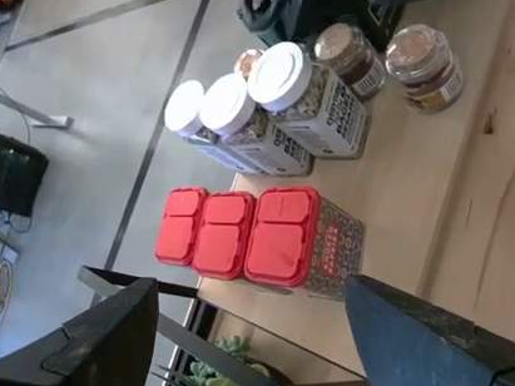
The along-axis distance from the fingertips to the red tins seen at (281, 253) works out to 0.140 metres.
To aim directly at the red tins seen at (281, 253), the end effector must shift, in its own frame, down.
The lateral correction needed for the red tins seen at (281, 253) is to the right.
